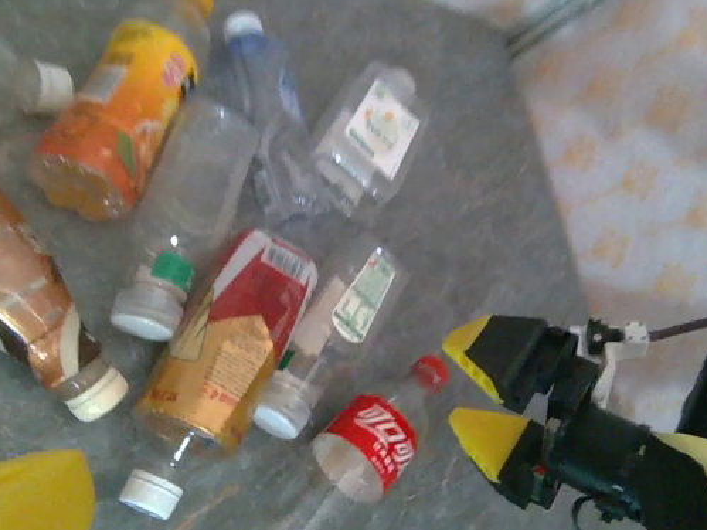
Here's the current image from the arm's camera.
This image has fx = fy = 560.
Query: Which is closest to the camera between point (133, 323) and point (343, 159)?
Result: Point (133, 323).
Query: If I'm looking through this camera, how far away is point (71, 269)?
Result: Approx. 35.2 centimeters.
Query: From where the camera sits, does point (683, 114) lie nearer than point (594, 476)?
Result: No.
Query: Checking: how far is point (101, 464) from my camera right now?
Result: Approx. 33.0 centimeters.
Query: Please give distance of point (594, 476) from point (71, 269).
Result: Approx. 35.3 centimeters.
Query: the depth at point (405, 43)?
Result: Approx. 65.6 centimeters.
